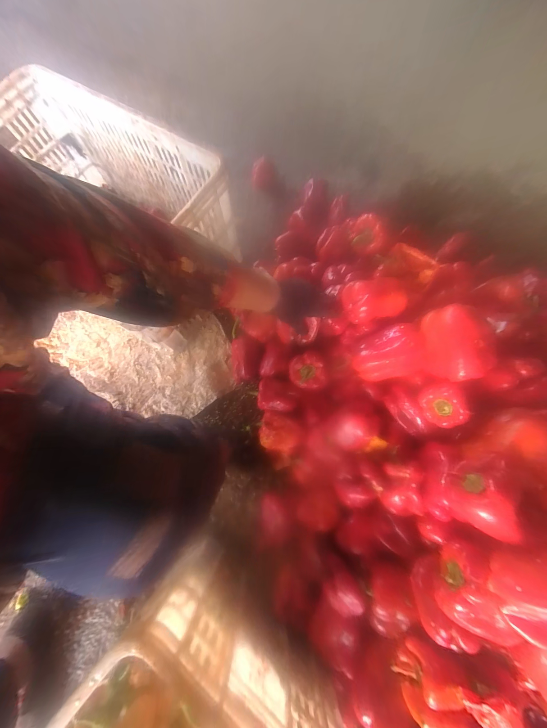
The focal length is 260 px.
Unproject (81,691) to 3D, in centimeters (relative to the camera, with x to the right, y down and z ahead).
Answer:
(-19.6, 33.6, 26.5)

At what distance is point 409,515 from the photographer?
0.44 meters

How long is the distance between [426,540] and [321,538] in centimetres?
17.5

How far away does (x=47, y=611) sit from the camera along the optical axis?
0.53m

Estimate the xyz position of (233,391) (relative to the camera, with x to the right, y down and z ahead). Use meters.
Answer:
(-0.098, 0.066, 0.630)

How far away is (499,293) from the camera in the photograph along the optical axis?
0.54m

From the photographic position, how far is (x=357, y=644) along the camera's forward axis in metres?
0.41

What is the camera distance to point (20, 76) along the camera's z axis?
514 millimetres

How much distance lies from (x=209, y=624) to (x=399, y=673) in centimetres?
28.4

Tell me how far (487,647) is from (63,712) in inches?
20.10

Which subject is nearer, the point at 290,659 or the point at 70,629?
the point at 290,659

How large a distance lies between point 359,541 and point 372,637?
13.5cm

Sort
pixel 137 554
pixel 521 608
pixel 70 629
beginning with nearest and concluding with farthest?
pixel 137 554, pixel 521 608, pixel 70 629

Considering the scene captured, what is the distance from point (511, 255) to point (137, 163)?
1046mm

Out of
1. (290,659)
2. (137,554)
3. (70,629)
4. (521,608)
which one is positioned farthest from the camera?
(70,629)

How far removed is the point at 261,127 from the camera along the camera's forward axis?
117.4 cm

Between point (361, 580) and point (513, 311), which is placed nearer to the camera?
point (361, 580)

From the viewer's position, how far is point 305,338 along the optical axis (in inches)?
22.10

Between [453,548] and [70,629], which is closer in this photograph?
[453,548]

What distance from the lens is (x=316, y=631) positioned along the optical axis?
43.7 centimetres

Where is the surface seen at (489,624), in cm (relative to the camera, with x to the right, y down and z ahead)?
(26.5, 32.1, 31.8)

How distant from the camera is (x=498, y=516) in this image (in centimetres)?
31.0

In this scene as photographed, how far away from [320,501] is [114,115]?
0.84 m
